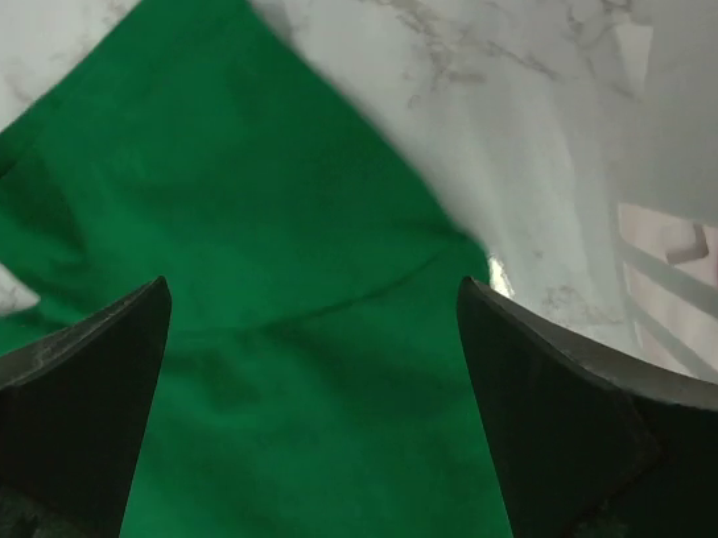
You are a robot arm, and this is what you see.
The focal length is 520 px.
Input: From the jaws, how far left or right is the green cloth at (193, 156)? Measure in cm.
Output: 5.5 cm left
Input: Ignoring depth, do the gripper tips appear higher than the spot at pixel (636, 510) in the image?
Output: Yes
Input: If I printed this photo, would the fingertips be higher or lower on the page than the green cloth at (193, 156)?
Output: Lower
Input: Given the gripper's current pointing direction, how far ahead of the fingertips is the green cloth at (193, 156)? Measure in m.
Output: Approximately 0.097 m
